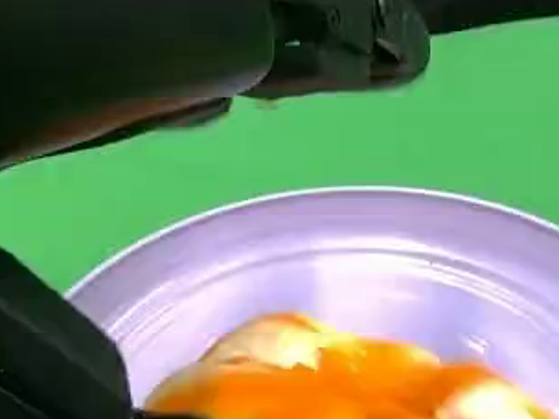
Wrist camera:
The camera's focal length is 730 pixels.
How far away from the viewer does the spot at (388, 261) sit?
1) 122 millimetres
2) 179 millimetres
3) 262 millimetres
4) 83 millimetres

3

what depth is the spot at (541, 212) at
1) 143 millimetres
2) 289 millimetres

2

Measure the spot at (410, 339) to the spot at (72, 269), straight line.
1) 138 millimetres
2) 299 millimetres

1

